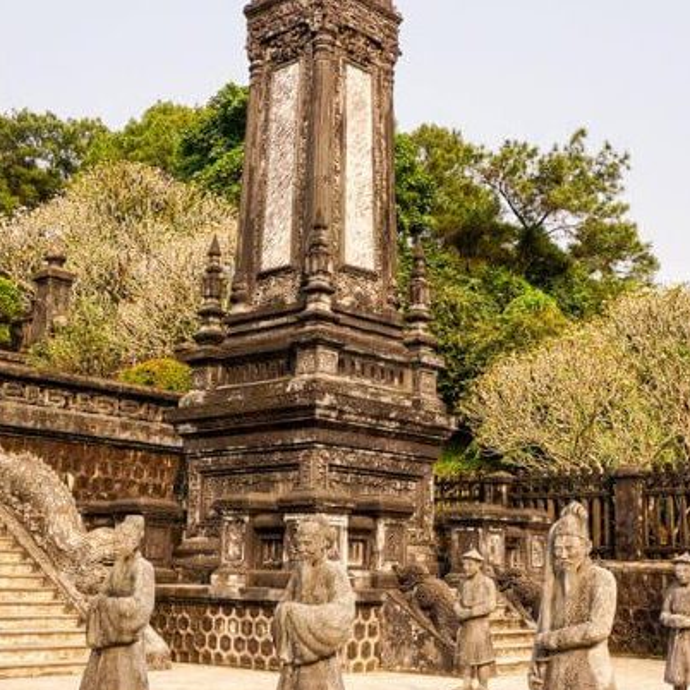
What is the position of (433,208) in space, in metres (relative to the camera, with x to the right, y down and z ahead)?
(3.48, -5.37, 44.44)

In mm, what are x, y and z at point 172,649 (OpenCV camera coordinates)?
(-2385, 4215, 15882)

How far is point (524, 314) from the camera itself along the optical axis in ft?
116

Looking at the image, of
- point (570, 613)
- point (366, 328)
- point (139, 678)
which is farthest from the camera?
point (366, 328)

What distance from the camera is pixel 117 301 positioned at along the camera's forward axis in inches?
1568

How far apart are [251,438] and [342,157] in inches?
191

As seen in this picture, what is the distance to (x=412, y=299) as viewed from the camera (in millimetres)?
20274

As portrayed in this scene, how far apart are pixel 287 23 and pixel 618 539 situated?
10.7 meters

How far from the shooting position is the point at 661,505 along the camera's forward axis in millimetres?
19598

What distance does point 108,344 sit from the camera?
34.5 metres

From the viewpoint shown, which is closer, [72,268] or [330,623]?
[330,623]

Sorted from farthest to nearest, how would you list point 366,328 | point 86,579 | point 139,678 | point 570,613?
point 366,328
point 86,579
point 139,678
point 570,613

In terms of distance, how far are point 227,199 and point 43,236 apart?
293 inches

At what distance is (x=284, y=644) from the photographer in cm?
745

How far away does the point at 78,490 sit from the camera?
22.0 metres

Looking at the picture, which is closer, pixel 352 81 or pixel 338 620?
pixel 338 620

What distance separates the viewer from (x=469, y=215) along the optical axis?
147 ft

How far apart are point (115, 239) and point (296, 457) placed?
25868mm

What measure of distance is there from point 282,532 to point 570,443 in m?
14.4

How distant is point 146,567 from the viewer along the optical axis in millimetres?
9033

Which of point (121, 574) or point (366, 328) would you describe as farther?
point (366, 328)

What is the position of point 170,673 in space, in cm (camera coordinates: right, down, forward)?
(-217, 410, 1433)

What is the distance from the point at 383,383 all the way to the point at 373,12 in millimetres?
6589
